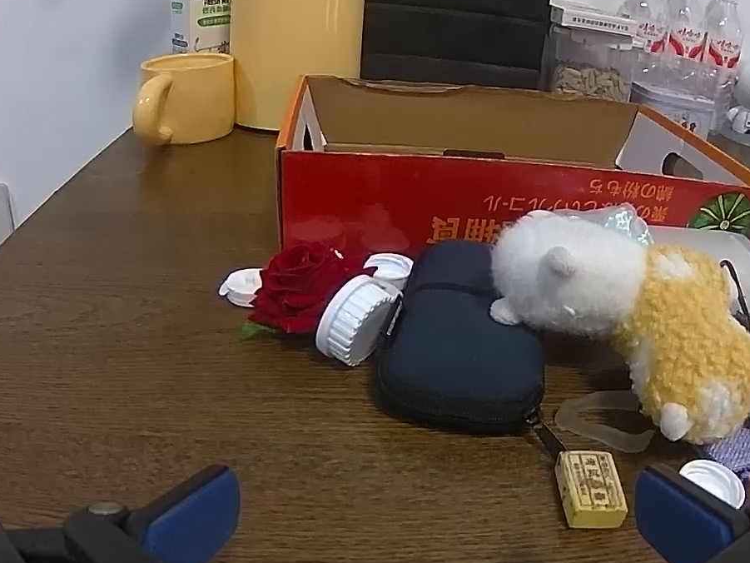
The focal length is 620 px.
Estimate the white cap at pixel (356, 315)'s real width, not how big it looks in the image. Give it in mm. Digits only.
27
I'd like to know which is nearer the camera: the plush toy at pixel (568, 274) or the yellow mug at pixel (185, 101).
plush toy
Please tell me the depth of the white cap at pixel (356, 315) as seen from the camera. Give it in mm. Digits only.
267
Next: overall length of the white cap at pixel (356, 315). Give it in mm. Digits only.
40
